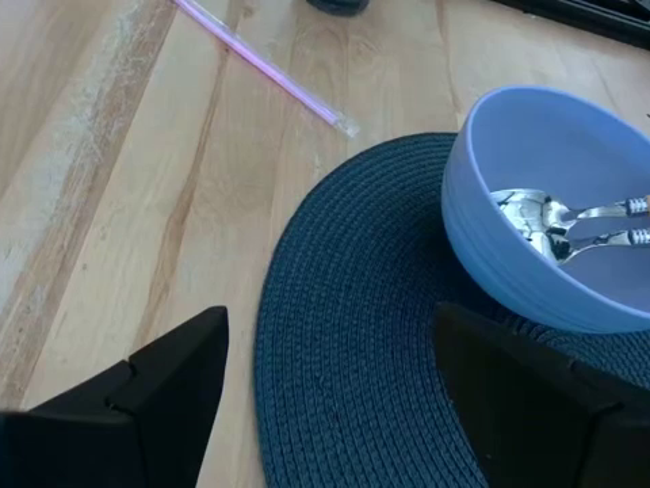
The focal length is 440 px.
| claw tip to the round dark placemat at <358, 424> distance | 12.0 centimeters |
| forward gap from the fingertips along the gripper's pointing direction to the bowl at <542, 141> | 18.6 centimeters |
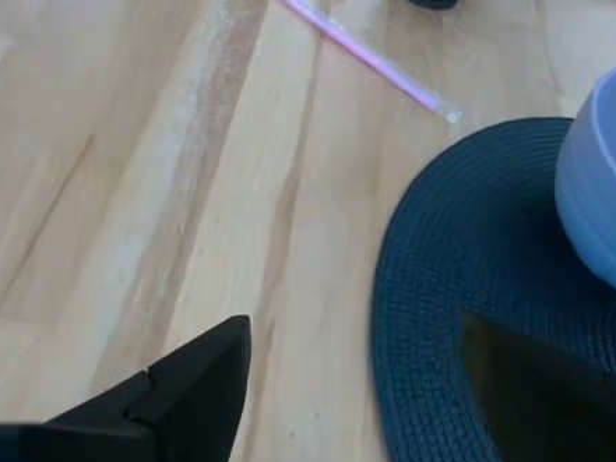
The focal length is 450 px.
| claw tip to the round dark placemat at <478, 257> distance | 17.1 centimeters |
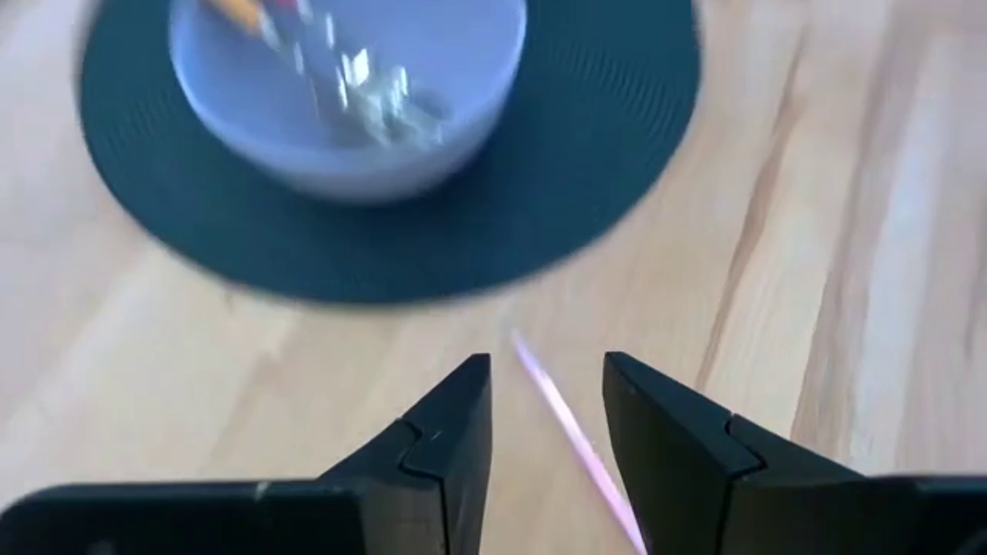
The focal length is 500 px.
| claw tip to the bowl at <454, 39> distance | 20.7 centimeters |
